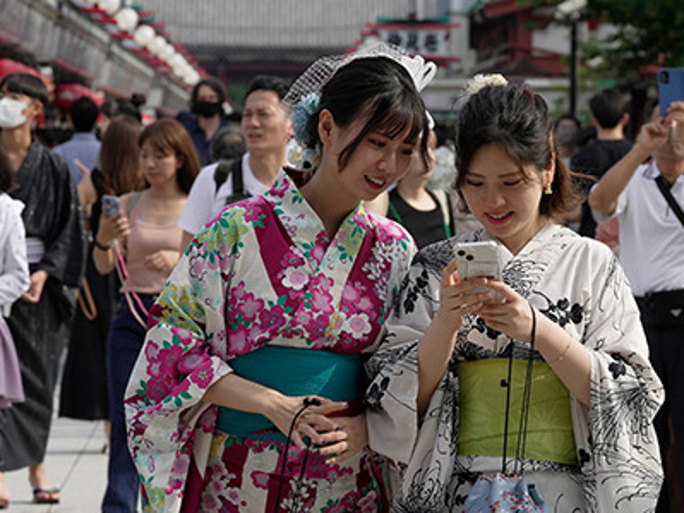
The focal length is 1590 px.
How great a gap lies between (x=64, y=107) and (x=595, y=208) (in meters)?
20.6

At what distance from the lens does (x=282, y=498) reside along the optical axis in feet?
12.2

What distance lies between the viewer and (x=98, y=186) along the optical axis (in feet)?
28.3

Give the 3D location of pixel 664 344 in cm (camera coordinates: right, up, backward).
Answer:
(135, -37, -662)

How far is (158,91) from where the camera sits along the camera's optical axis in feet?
160

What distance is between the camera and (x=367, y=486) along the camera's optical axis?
148 inches

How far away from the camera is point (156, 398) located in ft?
12.2

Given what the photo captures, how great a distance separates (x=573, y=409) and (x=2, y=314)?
417 cm

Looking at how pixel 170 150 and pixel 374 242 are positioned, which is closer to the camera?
pixel 374 242

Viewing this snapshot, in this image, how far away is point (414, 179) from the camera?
7.01m

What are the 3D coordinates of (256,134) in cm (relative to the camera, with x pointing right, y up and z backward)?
(-34, 49, -637)

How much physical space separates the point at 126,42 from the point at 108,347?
2843cm

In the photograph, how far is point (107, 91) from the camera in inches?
1457

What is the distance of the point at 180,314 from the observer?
367 centimetres

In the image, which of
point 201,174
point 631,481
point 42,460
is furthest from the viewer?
point 42,460

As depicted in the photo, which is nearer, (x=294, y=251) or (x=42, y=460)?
(x=294, y=251)

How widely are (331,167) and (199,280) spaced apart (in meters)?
0.41

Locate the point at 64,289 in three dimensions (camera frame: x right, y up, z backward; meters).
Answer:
(-1.33, -0.16, -7.63)

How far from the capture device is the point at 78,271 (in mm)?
7661

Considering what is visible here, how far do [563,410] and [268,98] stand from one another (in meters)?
3.22

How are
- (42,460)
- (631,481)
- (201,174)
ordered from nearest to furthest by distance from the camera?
1. (631,481)
2. (201,174)
3. (42,460)

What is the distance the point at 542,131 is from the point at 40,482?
5.16m
